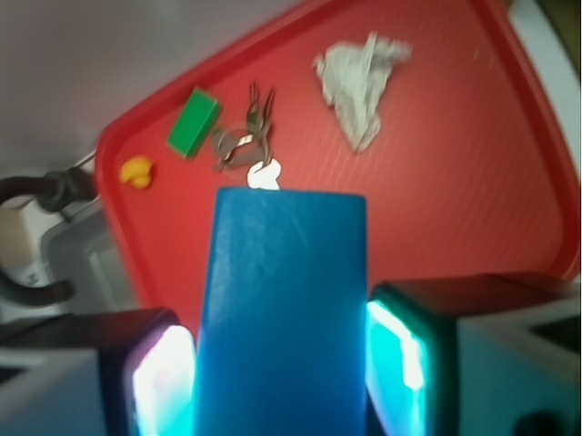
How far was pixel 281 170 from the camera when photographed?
273 mm

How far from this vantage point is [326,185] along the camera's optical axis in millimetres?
264

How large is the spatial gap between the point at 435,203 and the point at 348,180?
73 mm

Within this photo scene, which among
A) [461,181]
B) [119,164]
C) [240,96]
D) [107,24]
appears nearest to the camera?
[107,24]

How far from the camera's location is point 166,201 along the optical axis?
0.31 meters

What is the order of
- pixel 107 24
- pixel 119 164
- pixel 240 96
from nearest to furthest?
pixel 107 24
pixel 240 96
pixel 119 164

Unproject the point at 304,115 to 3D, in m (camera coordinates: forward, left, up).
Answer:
(0.263, -0.025, 0.094)

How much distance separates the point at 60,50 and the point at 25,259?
0.30m

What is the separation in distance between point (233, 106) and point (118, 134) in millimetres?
130

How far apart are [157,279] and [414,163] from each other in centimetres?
27.5

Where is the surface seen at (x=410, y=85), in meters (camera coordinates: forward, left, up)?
(0.239, -0.110, 0.112)

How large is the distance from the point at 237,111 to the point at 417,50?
162 millimetres

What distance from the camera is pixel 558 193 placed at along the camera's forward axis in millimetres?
214

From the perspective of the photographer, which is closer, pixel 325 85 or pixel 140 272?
pixel 325 85

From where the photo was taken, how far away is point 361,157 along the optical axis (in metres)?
0.25

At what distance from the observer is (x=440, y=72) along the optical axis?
232mm

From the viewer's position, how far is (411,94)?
0.784 ft

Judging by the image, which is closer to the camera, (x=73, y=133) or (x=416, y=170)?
(x=416, y=170)

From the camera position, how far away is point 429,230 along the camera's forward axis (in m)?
0.24

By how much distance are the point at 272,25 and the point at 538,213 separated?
0.27 meters

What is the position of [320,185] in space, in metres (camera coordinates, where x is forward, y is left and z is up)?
(0.265, -0.039, 0.032)

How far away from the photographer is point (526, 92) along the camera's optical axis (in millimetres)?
209
